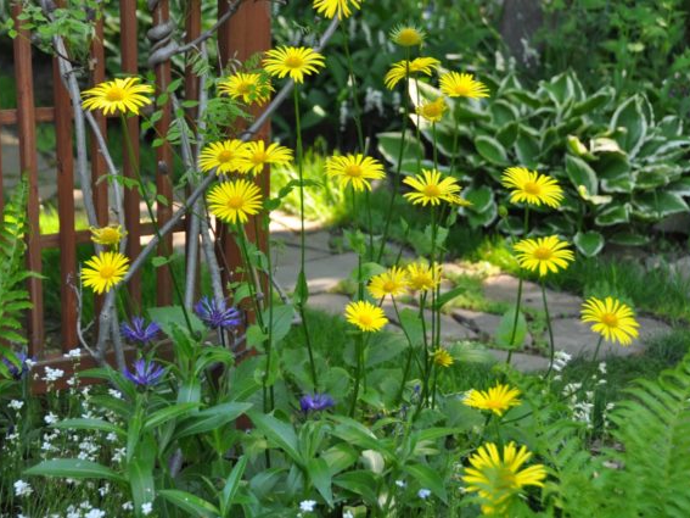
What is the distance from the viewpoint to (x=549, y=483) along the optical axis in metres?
2.19

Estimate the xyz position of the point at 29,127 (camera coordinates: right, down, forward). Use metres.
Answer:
(-0.83, -0.35, 3.20)

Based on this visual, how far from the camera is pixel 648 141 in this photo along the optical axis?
543 centimetres

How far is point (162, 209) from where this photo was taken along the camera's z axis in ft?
11.1

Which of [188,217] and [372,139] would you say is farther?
[372,139]

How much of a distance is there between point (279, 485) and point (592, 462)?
2.35 feet

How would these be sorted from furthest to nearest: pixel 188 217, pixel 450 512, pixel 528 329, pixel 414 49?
pixel 414 49 → pixel 528 329 → pixel 188 217 → pixel 450 512

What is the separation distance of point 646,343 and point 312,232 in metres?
1.90

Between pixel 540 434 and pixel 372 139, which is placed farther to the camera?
pixel 372 139

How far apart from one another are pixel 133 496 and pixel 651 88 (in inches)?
153

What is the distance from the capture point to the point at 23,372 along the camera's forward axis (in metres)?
3.16

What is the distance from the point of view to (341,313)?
14.9ft

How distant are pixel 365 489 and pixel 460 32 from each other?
4.25 metres

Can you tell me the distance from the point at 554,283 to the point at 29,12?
2.57 m

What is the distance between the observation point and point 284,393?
2923 mm

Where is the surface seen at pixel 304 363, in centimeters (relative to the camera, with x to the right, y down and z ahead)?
(-10, 25, 294)

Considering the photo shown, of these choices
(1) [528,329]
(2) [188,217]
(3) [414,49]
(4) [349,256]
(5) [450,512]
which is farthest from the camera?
(3) [414,49]

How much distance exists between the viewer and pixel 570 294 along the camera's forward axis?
16.0 ft

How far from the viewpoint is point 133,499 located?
8.04 ft

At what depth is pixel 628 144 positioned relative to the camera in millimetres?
5426

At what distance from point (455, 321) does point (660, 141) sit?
4.88ft

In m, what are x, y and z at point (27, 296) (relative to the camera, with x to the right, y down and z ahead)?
(-0.80, 0.10, 3.07)

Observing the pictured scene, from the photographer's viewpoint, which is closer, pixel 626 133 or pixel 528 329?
pixel 528 329
